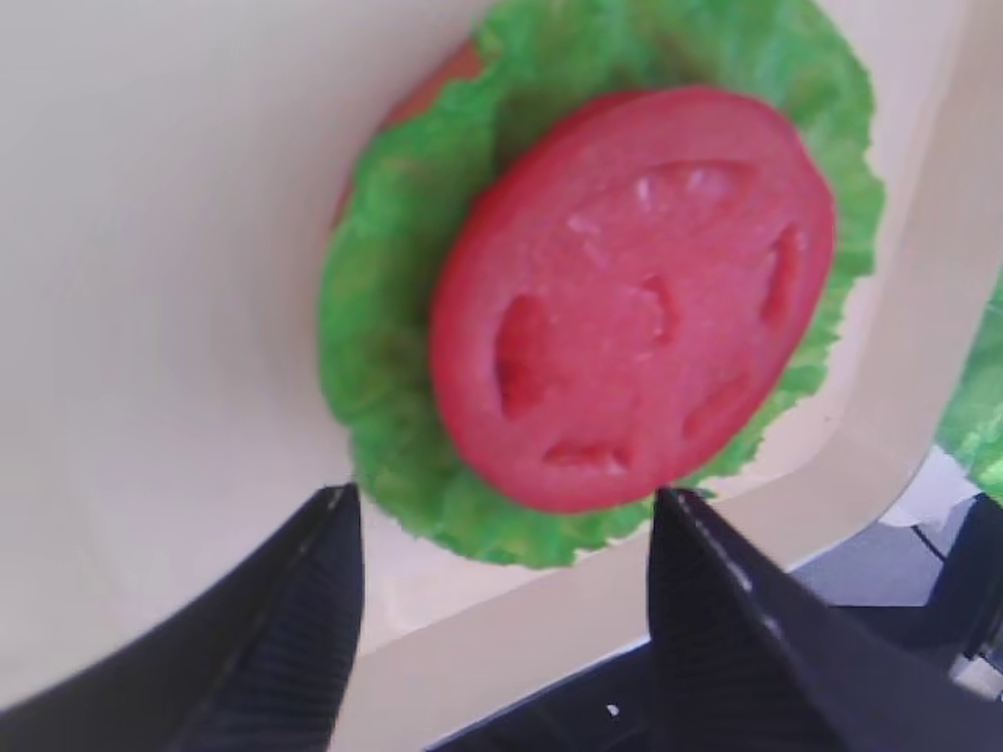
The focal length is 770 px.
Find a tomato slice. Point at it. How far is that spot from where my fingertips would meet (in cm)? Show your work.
Where the fingertips would meet: at (509, 518), depth: about 12.1 cm
Tomato slice: at (632, 282), depth: about 12.7 cm
Ahead = object depth - fingertip depth = 12.7 - 12.1 = 0.6 cm
Right of the fingertips: about 2.0 cm
Down from the fingertips: about -3.8 cm
Total distance = sqrt(ahead^2 + right^2 + down^2) = sqrt(0.6^2 + 2.0^2 + (-3.8)^2) = 4.3 cm
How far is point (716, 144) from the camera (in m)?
0.12
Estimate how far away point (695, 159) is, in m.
0.12
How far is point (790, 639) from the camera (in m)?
0.08
